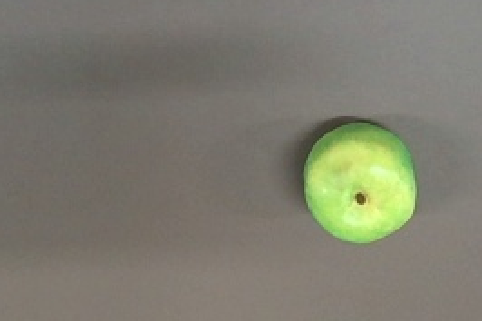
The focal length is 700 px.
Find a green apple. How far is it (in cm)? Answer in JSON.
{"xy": [359, 169], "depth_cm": 47.7}
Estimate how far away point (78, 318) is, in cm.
60.8
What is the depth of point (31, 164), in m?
0.549
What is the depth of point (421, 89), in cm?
50.9
